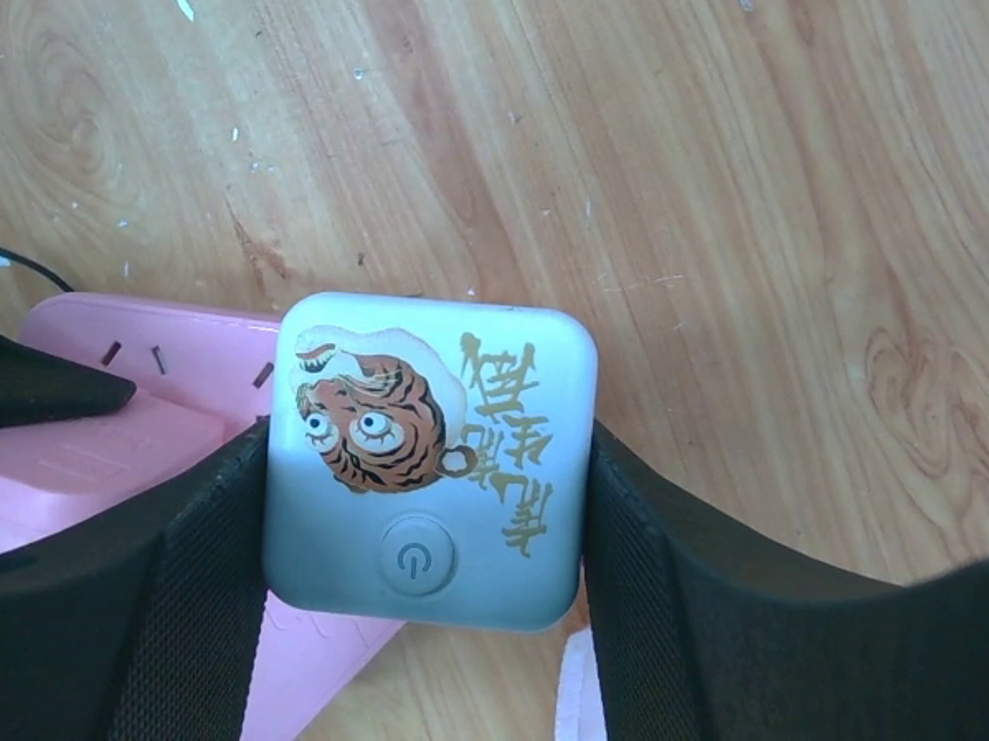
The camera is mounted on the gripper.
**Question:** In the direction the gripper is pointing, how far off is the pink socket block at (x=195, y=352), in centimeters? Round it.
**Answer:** 4

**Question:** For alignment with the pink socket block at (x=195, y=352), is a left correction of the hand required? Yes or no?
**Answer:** yes

